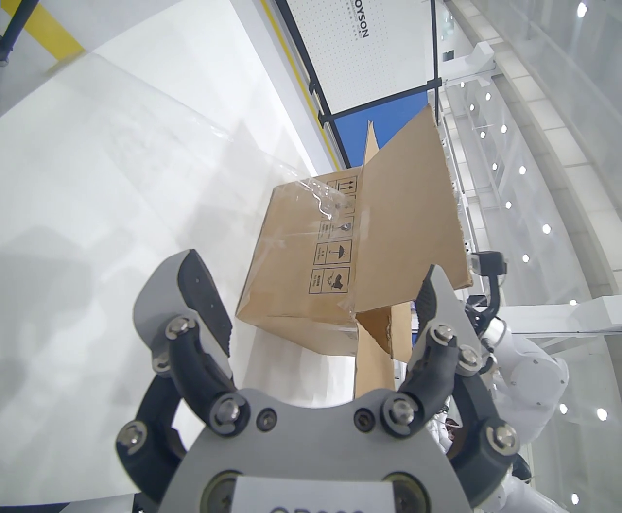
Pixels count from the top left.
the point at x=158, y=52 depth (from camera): 22.8 cm
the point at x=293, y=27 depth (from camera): 171.9 cm
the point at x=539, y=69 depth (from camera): 407.8 cm
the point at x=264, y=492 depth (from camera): 4.5 cm
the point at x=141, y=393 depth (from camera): 19.4 cm
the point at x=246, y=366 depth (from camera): 31.8 cm
